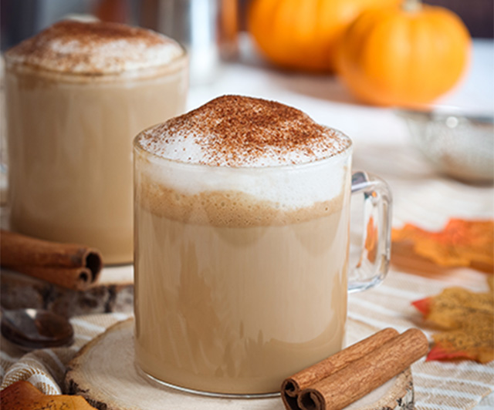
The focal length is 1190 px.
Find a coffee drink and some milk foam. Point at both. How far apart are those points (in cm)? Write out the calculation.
Coffee drink: pixel (238, 246), depth ≈ 42.4 cm
Milk foam: pixel (248, 152), depth ≈ 42.1 cm
Difference across the image ≈ 3.3 cm
Depth difference = 42.4 − 42.1 = 0.3 cm
Straight-line distance = √(difference across the image² + depth difference²) = √(3.3² + 0.3²) = 3.3 cm
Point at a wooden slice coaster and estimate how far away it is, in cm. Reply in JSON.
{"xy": [136, 390], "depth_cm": 44.7}
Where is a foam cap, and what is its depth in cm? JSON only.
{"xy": [95, 48], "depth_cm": 54.5}
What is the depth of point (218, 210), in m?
0.421
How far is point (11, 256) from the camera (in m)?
0.547
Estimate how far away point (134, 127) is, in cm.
55.0
